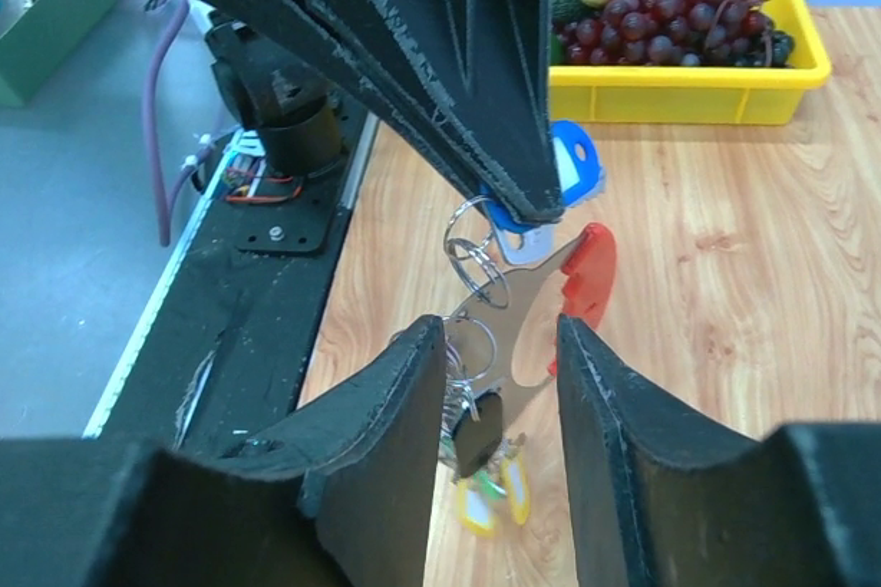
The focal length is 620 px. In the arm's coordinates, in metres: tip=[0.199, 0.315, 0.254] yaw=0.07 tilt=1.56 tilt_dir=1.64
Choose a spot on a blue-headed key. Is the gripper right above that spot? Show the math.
Blue-headed key: at (574, 161)
Spot straight below the gripper: (497, 568)
Offset right in the image: about 0.026 m
Offset up in the image: about 0.050 m
Image right, in the arm's axes = (cos(yaw), sin(yaw)) = (cos(0.07), sin(0.07)) = (0.998, 0.070)
Image up, in the arm's axes = (-sin(yaw), cos(yaw)) = (-0.070, 0.998)
Move = offset right * image right + offset up * image up = 0.026 * (0.998, 0.070) + 0.050 * (-0.070, 0.998) = (0.022, 0.052) m
Goal = tip + move = (0.199, 0.315) + (0.022, 0.052) = (0.221, 0.367) m
Length of the move = sqrt(0.022^2 + 0.052^2) = 0.056 m
Lined up (within 0.02 m)? 0.056 >= 0.02, so no
